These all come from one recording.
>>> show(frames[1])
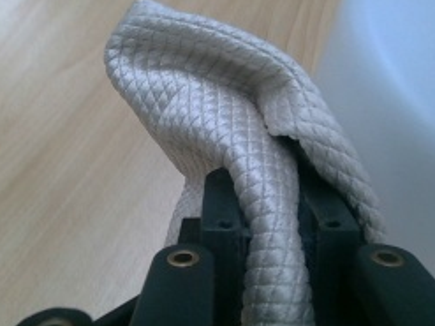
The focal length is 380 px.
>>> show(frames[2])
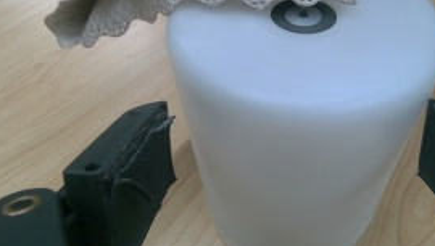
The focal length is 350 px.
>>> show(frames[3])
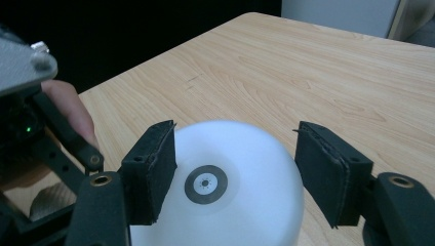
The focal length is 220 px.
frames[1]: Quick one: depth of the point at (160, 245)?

17.3 cm.

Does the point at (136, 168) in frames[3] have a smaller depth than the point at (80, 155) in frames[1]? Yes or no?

Yes.

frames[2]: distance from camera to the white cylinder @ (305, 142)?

7.2 cm.

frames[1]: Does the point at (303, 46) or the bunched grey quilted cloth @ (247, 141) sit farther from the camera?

The point at (303, 46).

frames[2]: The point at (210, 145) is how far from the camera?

9.2 cm.

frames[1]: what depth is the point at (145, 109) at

10.3 cm.

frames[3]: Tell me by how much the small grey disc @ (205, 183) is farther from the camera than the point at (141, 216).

2.7 cm.

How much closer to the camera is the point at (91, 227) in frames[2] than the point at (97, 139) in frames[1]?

12.9 cm.

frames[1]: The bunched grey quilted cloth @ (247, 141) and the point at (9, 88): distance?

17.3 cm.

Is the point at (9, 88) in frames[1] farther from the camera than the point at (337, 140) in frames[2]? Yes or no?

Yes.

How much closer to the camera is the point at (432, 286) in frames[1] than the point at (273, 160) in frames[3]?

3.6 cm.

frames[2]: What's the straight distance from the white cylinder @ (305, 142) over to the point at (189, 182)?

14.1 cm.

